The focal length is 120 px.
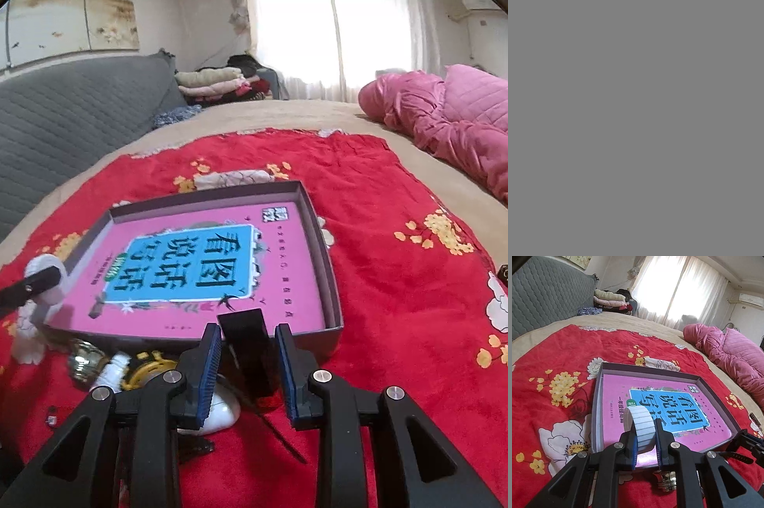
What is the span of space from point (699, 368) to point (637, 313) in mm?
2513

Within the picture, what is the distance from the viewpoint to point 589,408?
187 millimetres

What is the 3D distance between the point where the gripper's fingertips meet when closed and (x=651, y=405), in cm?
10.9

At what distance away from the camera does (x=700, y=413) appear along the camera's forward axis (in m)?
0.249

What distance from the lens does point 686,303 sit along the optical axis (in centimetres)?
225.4

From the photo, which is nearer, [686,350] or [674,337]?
[686,350]

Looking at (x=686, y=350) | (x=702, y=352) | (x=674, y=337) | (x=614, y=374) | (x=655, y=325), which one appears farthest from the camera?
(x=655, y=325)

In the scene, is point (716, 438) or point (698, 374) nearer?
point (716, 438)

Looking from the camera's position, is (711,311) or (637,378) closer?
(637,378)

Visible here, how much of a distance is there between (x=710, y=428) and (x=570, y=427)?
27.0 cm

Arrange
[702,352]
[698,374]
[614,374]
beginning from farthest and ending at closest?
[702,352] → [698,374] → [614,374]

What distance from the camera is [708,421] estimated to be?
230 millimetres

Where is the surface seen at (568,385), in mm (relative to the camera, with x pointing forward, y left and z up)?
(220, 146, -5)

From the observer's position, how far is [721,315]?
227.0 centimetres

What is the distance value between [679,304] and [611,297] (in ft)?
5.553

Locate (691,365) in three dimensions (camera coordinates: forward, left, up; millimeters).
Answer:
(507, -245, 80)

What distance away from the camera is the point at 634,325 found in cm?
98.5

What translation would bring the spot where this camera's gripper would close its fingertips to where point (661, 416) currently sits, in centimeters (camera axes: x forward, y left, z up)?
(8.9, -3.5, -1.9)

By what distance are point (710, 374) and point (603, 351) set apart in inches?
18.66

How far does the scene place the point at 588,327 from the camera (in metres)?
0.574

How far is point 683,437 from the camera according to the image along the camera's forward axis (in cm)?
18.4

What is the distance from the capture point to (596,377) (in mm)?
266

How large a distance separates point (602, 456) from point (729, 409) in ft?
1.330

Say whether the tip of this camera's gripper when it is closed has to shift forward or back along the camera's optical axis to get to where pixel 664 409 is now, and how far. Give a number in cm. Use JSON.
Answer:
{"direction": "forward", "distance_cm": 10.3}

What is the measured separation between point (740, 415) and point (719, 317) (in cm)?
333.6

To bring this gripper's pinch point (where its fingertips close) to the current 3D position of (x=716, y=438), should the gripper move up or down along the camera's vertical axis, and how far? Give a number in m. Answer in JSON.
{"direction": "down", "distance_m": 0.074}

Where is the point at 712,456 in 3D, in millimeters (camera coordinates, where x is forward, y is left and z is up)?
(52, -46, -46)
